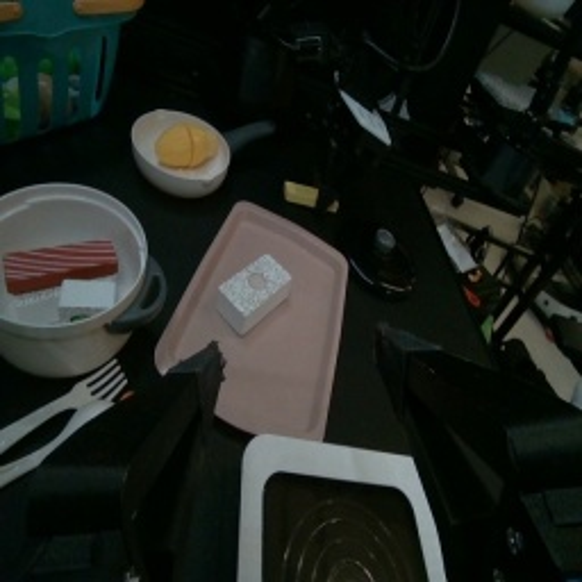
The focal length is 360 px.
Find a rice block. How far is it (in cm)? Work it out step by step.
Pixel: (251, 292)
Edges: (223, 318), (281, 267)
Span in pixels = √((281 − 223)² + (318 − 267)²) = 77 px
True span ≈ 7.1 cm
Depth = focal length × true span / span in pixels = 360 × 7.1 / 77 = 33.2 cm
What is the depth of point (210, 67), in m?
0.541
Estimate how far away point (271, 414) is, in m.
0.295
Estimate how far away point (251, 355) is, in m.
0.320
